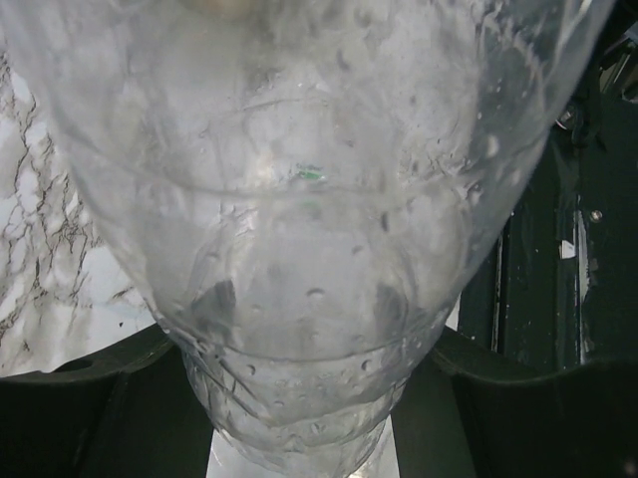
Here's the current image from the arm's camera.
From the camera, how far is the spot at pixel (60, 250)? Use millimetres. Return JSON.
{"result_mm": 272}
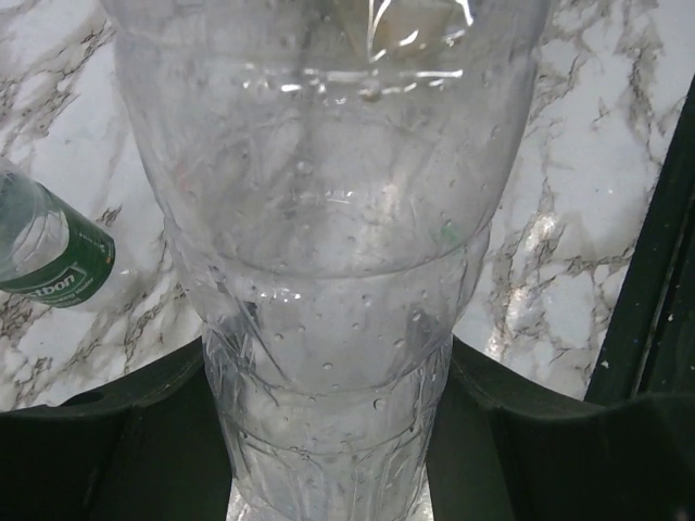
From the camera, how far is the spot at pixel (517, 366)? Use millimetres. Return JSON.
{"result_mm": 302}
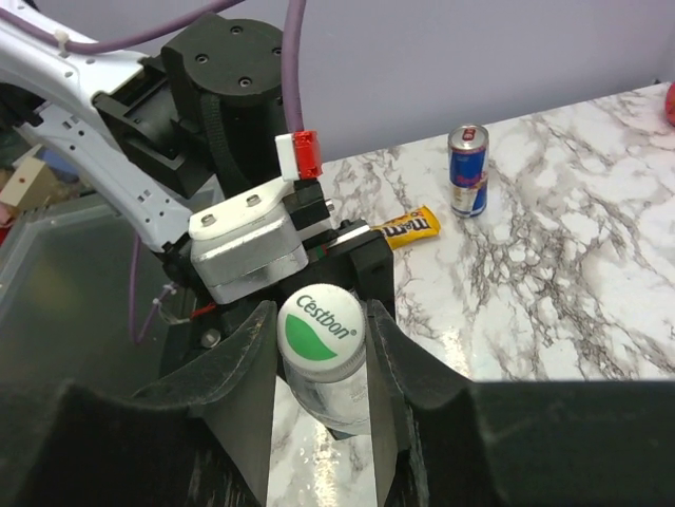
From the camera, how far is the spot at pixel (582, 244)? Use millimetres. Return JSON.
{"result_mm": 552}
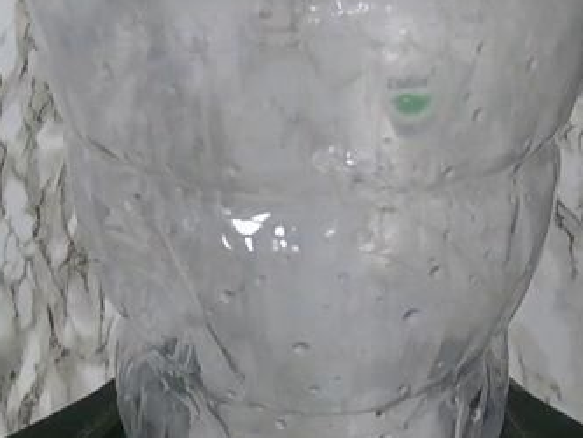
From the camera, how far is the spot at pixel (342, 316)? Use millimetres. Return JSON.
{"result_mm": 65}
